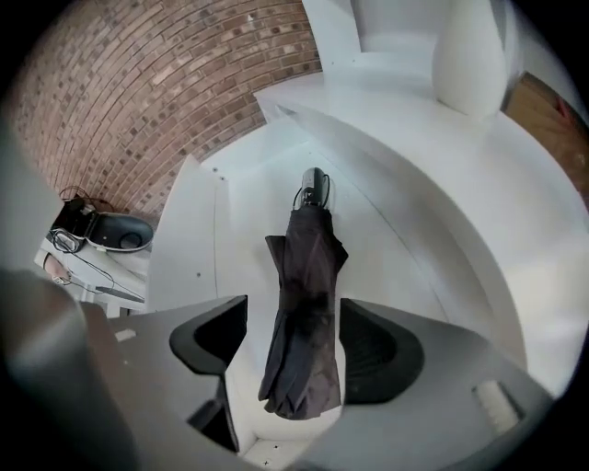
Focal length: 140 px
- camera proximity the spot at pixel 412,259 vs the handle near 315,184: spot at pixel 412,259
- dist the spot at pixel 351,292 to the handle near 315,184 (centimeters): 15.1
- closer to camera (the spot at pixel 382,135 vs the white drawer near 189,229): spot at pixel 382,135
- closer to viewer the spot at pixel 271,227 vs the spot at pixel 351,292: spot at pixel 351,292
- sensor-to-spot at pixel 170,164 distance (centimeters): 62.2
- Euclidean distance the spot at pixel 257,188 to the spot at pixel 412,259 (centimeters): 29.8
